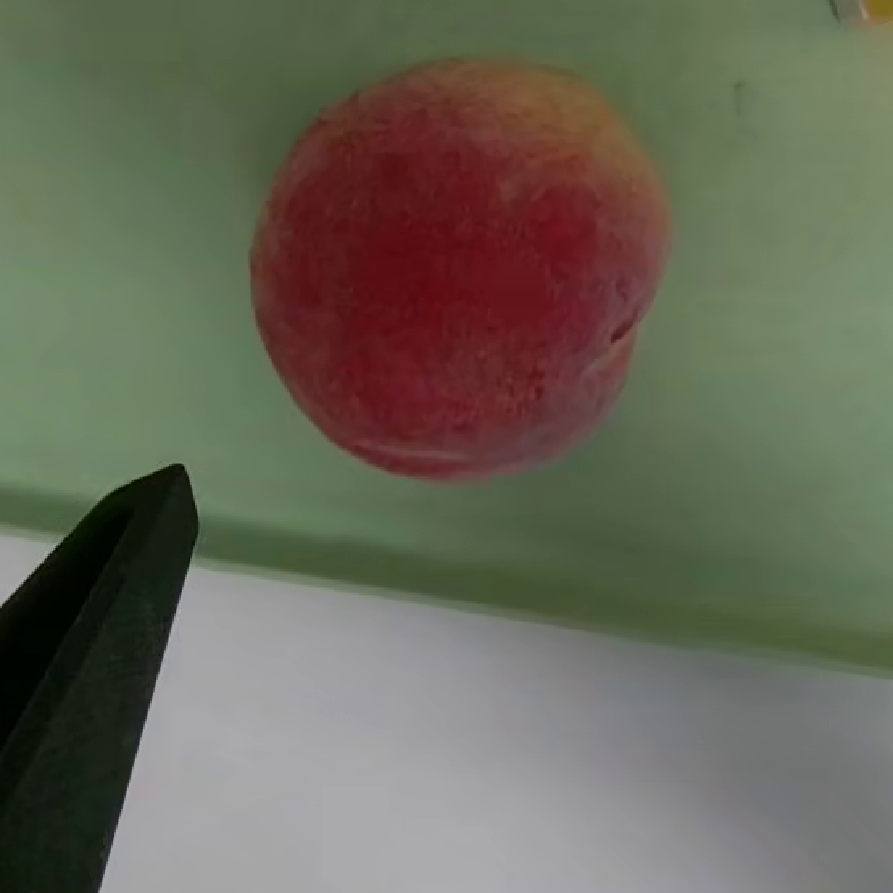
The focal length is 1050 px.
Please determine how far apart the tray at (830, 524) and the peach at (460, 268) are. Round it. Say it as you would aloud.
five inches
Is the width of the peach above 1.8 inches?
yep
Estimate depth: the peach. Round it. Say it as you would aloud.
six inches
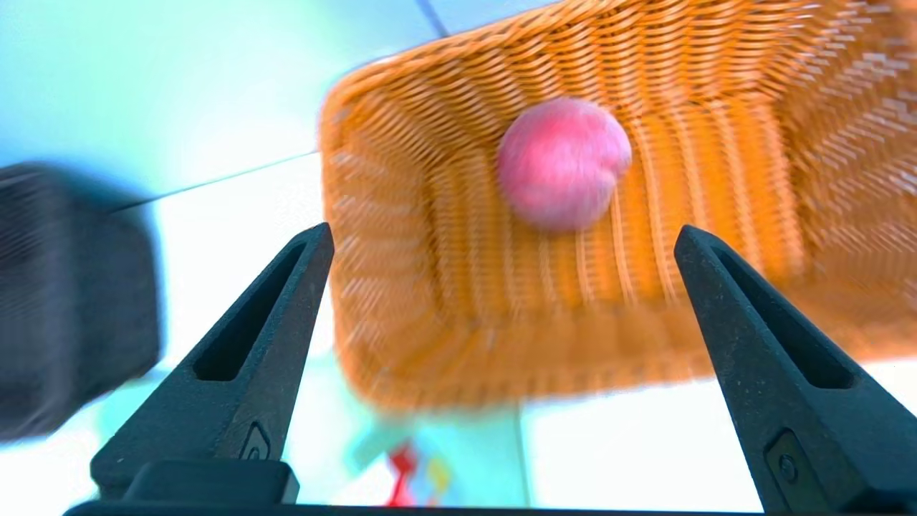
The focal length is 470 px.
Please determine how far apart the basket at (402, 286) and the fruit at (564, 164) are. Round it. Say it as you would aloud.
five inches
Is the width of the fruit above 5 inches?
nope
Estimate depth: the fruit. Round it. Say it as you would aloud.
nine inches
